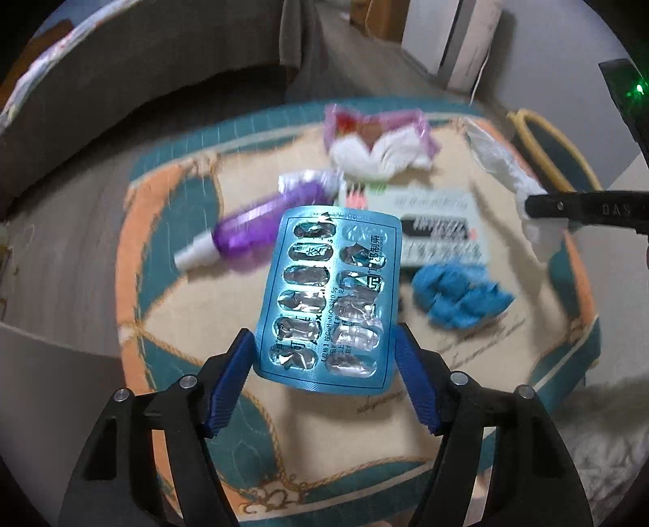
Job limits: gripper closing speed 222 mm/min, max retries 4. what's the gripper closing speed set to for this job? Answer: The gripper closing speed is set to 222 mm/min.
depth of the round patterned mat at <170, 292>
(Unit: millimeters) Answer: about 178mm
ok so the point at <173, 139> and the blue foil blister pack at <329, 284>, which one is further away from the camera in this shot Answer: the point at <173, 139>
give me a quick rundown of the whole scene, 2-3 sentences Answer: A black gripper with two fingers is at a blister pack, above a round surface with a decorative teal, orange and cream pattern. Behind the pack are a purple bottle with a white cap, a printed white item, a crumpled blue wad, and a pink packet with something white and crumpled by it. The surroundings include a grey floor and a grey fabric-covered piece of furniture at the upper left.
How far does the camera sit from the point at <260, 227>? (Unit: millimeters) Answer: about 181mm
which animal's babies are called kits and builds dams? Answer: That's the beaver.
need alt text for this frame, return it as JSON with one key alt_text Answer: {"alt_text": "Two blue-tipped gripper fingers at a blister pack above a round patterned surface with a purple bottle and crumpled wads"}
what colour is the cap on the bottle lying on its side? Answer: The cap is white.
